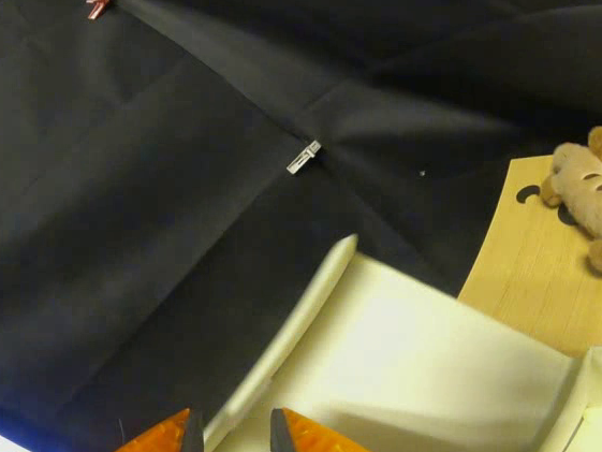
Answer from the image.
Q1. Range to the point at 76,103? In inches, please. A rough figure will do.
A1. 27 in.

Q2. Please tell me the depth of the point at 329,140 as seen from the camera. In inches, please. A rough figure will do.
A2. 33 in.

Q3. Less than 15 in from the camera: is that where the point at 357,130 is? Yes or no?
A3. No.

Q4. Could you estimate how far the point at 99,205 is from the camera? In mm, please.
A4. 654 mm.

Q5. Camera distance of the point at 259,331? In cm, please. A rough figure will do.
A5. 74 cm.

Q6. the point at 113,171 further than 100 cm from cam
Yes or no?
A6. No.

